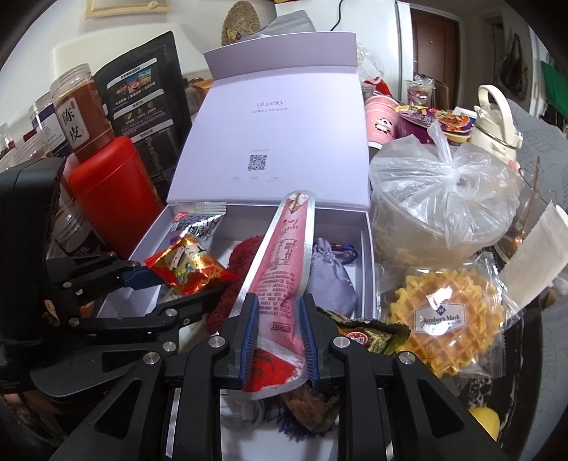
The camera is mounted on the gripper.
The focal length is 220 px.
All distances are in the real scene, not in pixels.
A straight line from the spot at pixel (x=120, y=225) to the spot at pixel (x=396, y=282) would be 30 cm long.
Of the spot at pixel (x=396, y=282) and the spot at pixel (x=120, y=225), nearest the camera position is the spot at pixel (x=396, y=282).
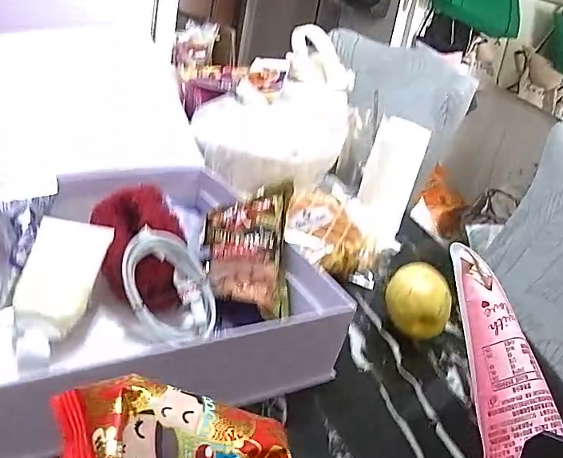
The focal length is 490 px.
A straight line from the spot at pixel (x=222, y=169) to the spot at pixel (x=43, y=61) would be 22 cm long.
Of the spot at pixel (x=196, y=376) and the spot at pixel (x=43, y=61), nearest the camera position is the spot at pixel (x=196, y=376).
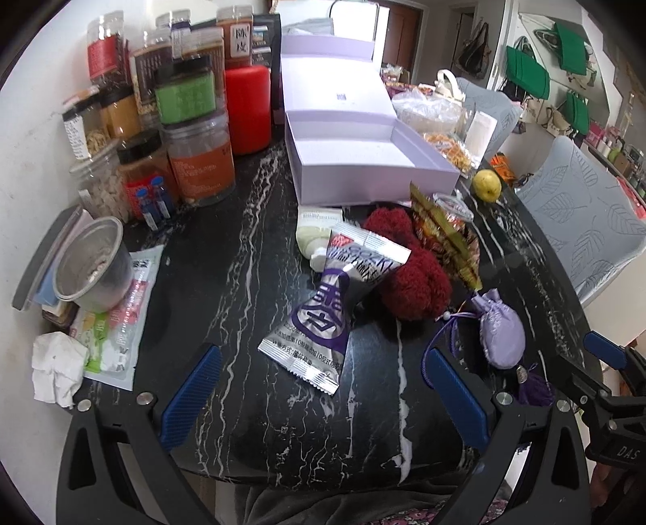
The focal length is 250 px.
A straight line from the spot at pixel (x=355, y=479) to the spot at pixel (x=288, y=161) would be 41 cm long.
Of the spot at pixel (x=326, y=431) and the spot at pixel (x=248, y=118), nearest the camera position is the spot at pixel (x=326, y=431).
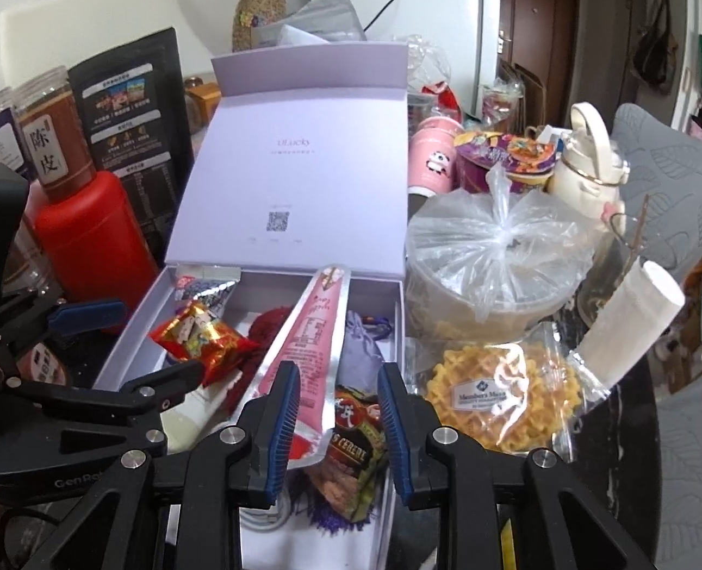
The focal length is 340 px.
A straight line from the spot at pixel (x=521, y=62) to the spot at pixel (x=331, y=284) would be 376 cm long.
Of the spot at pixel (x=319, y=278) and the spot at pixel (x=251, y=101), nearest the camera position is the spot at pixel (x=319, y=278).
